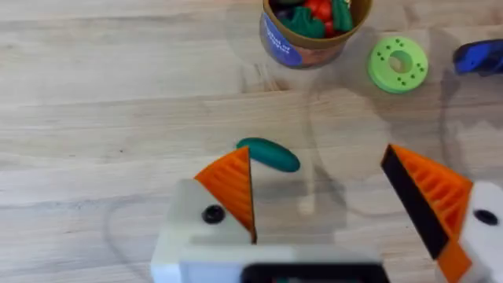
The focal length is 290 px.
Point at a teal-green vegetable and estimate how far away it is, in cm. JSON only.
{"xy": [268, 154], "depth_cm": 38.6}
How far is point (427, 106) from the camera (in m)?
0.440
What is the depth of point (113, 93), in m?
0.423
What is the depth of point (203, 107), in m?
0.424
